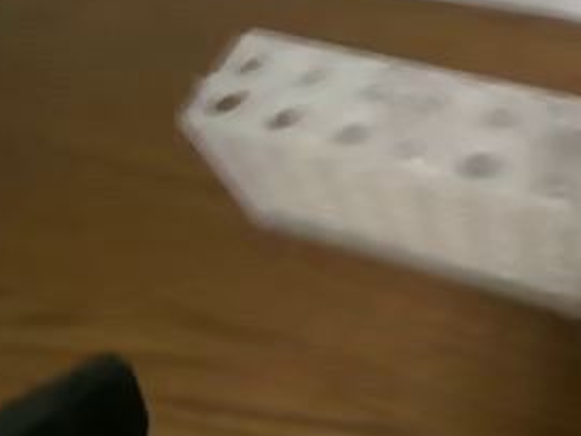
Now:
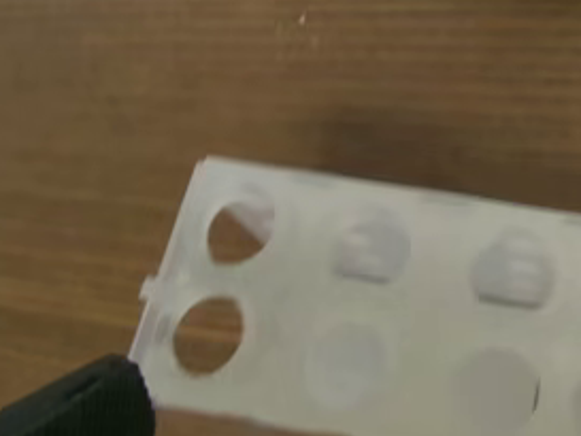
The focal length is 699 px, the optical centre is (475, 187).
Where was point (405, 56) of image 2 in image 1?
[397, 44]
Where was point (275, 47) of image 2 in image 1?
[321, 35]
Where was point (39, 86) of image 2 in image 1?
[180, 47]
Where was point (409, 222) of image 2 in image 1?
[337, 68]
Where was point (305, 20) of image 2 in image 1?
[342, 21]
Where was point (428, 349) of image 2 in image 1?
[331, 123]
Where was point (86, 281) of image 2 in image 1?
[182, 149]
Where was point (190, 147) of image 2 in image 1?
hidden
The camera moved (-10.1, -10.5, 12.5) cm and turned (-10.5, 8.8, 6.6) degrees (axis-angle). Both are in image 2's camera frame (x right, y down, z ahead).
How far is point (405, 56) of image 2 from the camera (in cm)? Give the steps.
Match in image 1: (397, 44)
Lens distortion: small
Corrected for the turn = (397, 44) rotated by (10.5, -8.8, -6.6) degrees = (252, -86)
Parallax in x = 252 - 405 = -153 px
Pixels from centre = 252 - 475 = -223 px
Depth = (focal length · move right - pixels from centre · move ahead) / parallax = (699 · (-10.1) - (-223) · 12.5) / (-153) = (-7059.9 - (-2787.5)) / (-153) = -4272.4 / (-153) = 27.9 cm
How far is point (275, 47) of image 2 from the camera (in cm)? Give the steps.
Match in image 1: (321, 35)
Lens distortion: small
Corrected for the turn = (321, 35) rotated by (10.5, -8.8, -6.6) degrees = (164, -90)
Parallax in y = -90 - 47 = -137 px
Pixels from centre = -90 - 187 = -277 px
Depth = (focal length · move down - pixels from centre · move ahead) / parallax = (699 · (-10.5) - (-277) · 12.5) / (-137) = (-7339.5 - (-3462.5)) / (-137) = -3877 / (-137) = 28.3 cm
